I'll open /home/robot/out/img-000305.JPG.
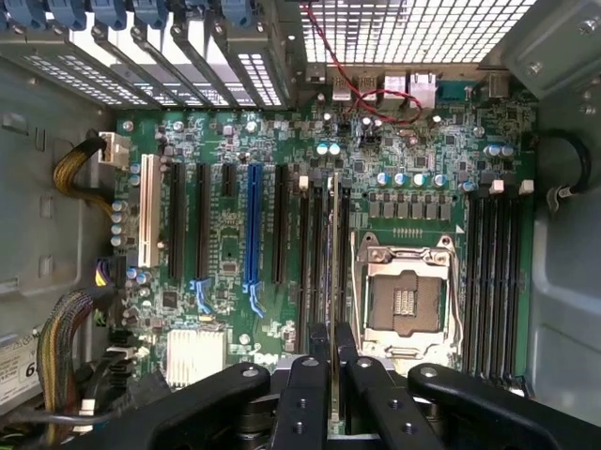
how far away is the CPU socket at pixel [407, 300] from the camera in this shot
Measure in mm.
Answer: 275 millimetres.
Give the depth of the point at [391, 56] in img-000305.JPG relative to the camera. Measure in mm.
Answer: 231 millimetres.
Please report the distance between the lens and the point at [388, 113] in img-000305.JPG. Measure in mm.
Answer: 277 millimetres.
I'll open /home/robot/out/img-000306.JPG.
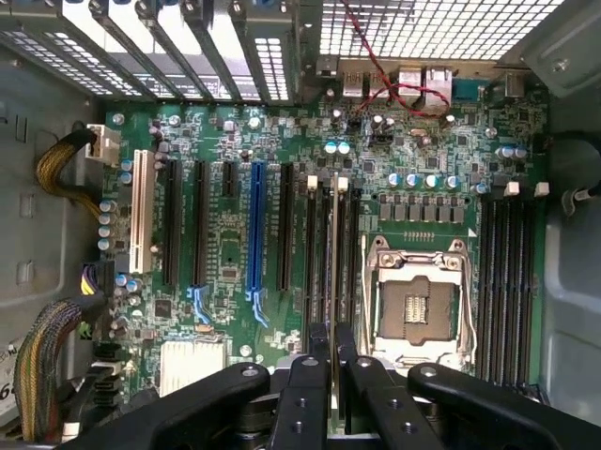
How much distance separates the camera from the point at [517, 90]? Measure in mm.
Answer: 240 millimetres.
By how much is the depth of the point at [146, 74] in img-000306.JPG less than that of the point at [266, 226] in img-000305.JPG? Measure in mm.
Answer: 62 millimetres.
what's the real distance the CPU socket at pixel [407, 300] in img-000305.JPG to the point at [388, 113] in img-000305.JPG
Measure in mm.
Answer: 141 millimetres.
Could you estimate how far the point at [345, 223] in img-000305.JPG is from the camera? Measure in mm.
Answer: 274 millimetres.
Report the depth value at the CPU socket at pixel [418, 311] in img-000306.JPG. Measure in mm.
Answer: 262 millimetres.
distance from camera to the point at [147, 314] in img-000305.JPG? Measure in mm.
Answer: 294 millimetres.
